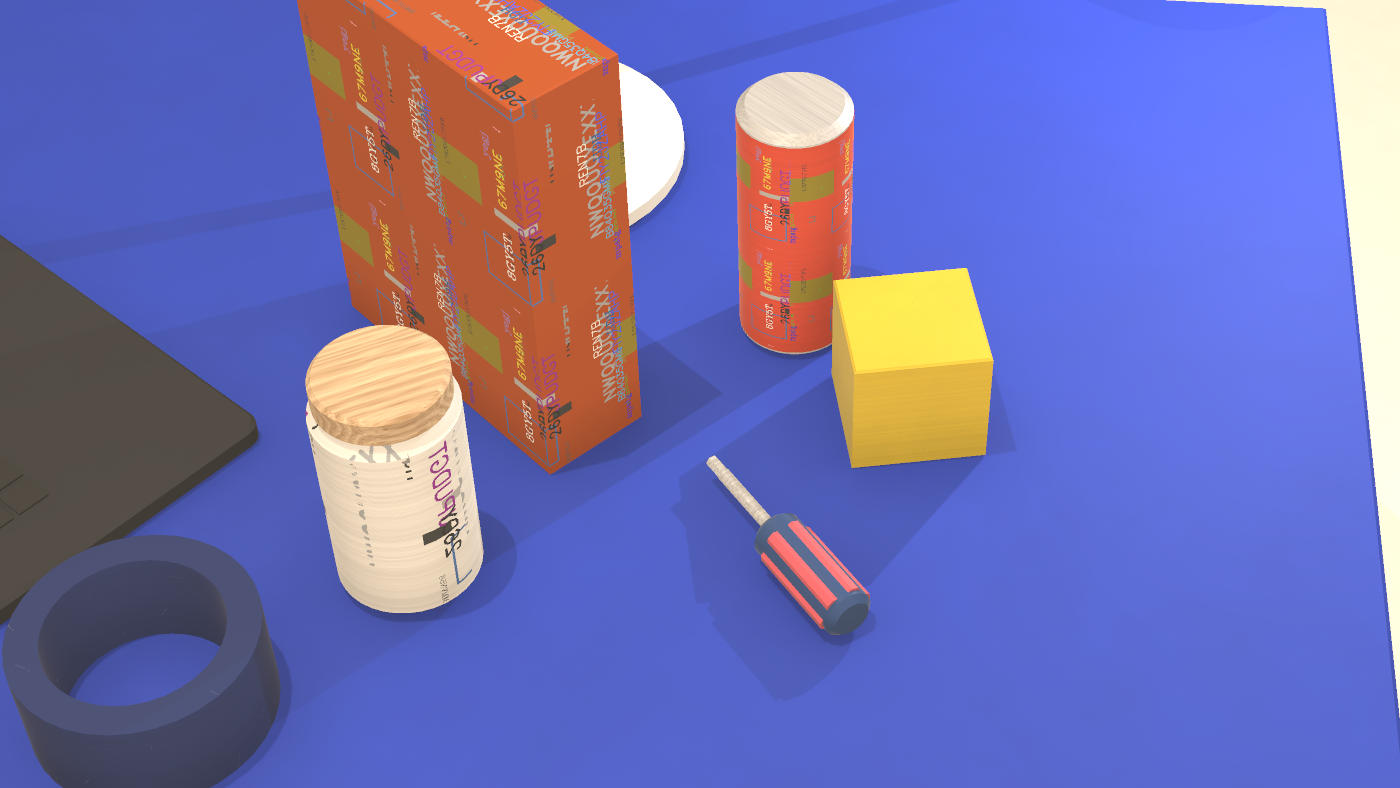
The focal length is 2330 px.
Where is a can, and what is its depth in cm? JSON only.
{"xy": [793, 208], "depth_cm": 104.6}
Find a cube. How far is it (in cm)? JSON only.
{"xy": [910, 367], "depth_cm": 102.0}
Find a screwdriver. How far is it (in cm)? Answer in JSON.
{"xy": [803, 563], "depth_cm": 99.1}
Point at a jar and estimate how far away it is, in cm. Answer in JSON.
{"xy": [394, 468], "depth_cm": 93.7}
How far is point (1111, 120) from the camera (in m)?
1.236
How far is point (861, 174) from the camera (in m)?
1.210
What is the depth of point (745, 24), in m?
1.306
